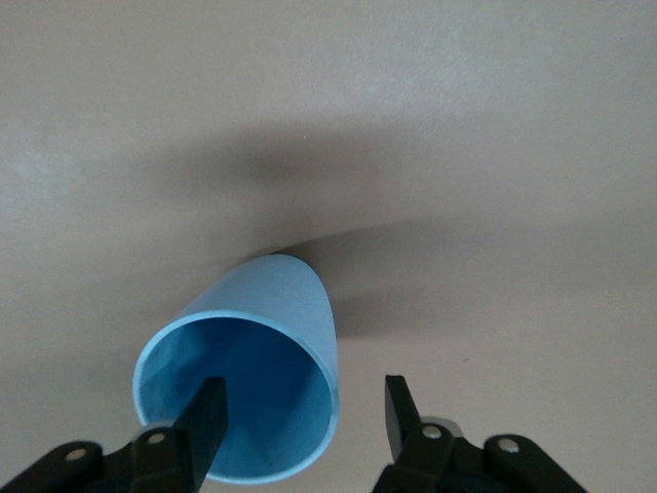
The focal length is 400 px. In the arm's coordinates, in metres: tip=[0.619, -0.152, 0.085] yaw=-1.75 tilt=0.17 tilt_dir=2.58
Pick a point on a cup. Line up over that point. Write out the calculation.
Cup: pixel (256, 339)
Where the gripper would land: (322, 300)
Error right in the picture ≈ -0.041 m
Error up in the picture ≈ -0.022 m
Picture right, in the arm's axes = (cos(yaw), sin(yaw)) = (cos(-1.75), sin(-1.75)) = (-0.178, -0.984)
Picture up, in the arm's axes = (-sin(yaw), cos(yaw)) = (0.984, -0.178)
Move = error right × picture right + error up × picture up = -0.041 × (-0.178, -0.984) + (-0.022) × (0.984, -0.178) = (-0.014, 0.044) m
Goal = tip + move = (0.619, -0.152) + (-0.014, 0.044) = (0.605, -0.108) m
Distance to move = √((-0.014)² + 0.044²) = 0.046 m
Already lined up (within 0.02 m)? 0.046 ≥ 0.02, so no
